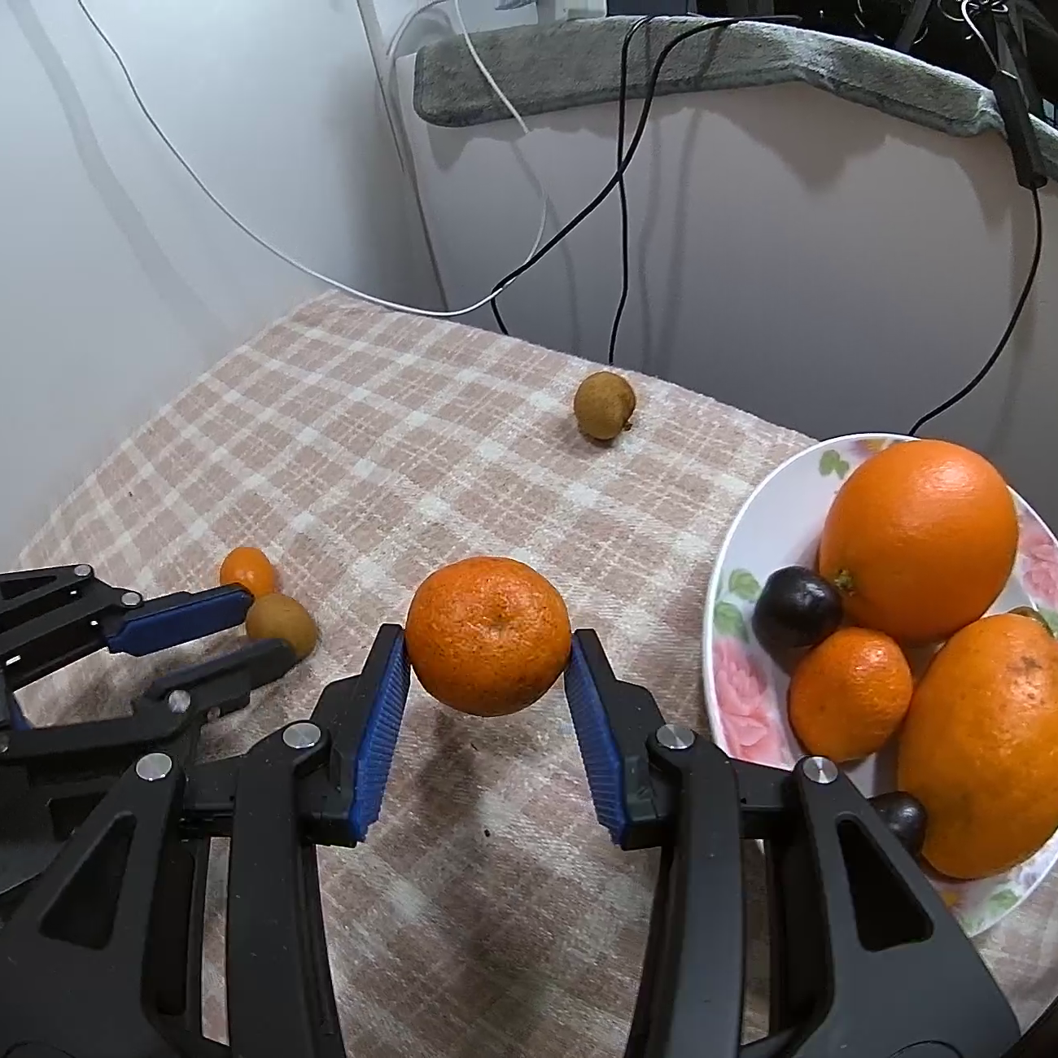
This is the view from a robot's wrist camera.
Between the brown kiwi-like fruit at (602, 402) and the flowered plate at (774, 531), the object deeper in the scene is the brown kiwi-like fruit.
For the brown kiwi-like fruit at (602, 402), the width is 3 cm.
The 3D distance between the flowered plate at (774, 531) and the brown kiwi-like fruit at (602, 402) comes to 9 cm.
